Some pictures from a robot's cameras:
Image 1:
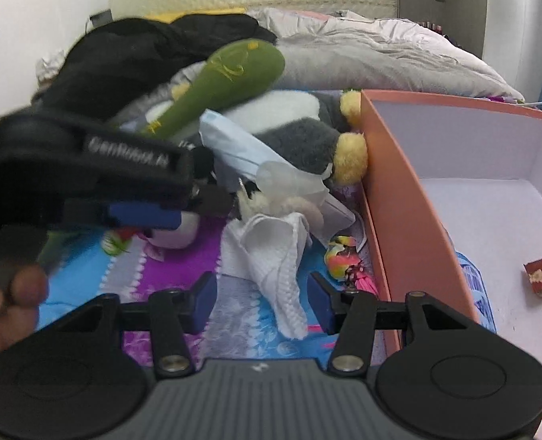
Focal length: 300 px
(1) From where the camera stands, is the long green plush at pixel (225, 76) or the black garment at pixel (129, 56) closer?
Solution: long green plush
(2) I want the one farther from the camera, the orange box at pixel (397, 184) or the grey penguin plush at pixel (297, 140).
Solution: grey penguin plush
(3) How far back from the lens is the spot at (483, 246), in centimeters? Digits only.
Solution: 25.9
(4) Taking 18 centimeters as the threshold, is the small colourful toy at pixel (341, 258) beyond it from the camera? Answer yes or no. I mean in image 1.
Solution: Yes
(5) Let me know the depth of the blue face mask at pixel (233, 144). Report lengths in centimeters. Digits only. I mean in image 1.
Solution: 25.5
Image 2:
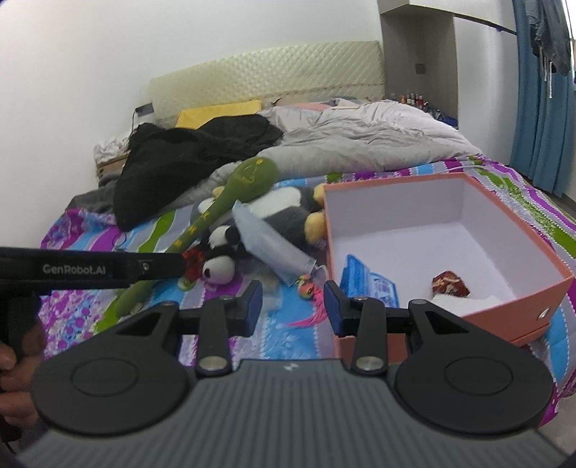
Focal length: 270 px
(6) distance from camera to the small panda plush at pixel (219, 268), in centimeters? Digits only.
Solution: 44.2
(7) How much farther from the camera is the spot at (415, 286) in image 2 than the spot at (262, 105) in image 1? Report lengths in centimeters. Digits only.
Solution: 8.9
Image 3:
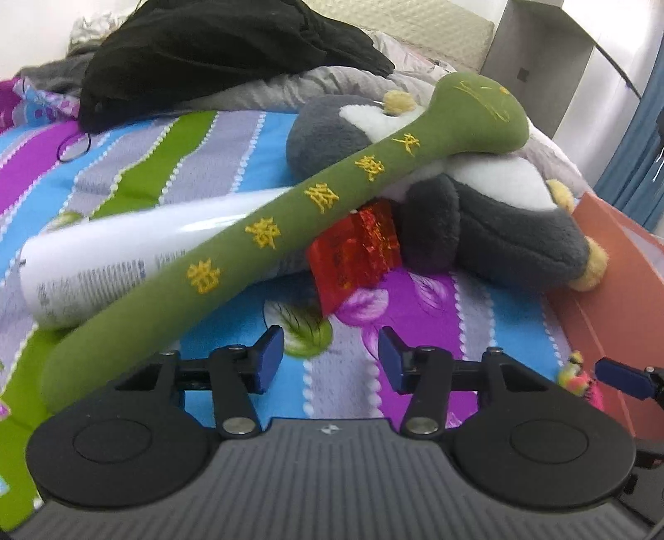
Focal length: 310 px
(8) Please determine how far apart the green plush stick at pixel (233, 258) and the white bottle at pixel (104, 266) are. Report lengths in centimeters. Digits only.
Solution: 7.2
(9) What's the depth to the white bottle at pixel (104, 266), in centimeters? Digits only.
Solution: 12.9
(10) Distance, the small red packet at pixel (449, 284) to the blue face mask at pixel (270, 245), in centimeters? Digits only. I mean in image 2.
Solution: 28.9
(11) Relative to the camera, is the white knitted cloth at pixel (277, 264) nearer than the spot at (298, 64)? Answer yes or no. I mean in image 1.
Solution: Yes
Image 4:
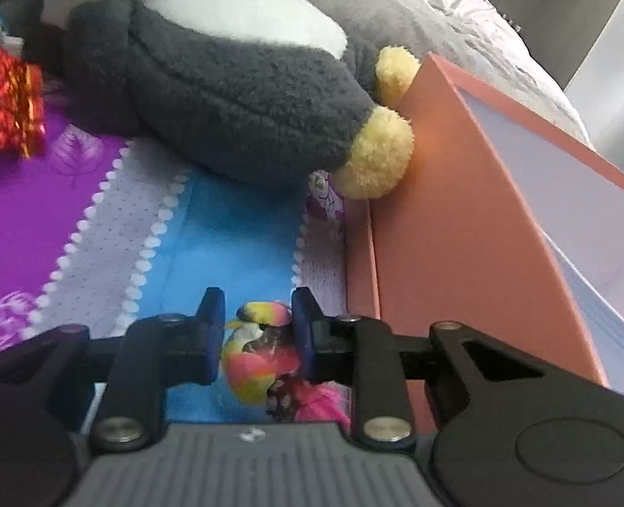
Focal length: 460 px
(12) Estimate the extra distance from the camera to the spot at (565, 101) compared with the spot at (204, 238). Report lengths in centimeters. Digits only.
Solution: 68.2
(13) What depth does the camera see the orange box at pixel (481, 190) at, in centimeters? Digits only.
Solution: 16.7
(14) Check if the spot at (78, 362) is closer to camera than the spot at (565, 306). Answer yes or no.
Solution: Yes
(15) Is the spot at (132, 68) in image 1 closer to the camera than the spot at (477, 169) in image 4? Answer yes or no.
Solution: No
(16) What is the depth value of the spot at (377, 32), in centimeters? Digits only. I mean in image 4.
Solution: 48.2
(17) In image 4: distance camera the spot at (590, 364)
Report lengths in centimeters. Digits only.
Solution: 9.6
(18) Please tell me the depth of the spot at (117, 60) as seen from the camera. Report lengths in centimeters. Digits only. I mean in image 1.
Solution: 44.5
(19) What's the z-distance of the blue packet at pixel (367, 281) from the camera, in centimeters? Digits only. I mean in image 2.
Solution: 35.4
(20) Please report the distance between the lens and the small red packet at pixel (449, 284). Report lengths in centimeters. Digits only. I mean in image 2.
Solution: 34.1
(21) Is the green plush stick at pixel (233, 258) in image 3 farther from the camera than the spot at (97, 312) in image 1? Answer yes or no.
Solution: Yes
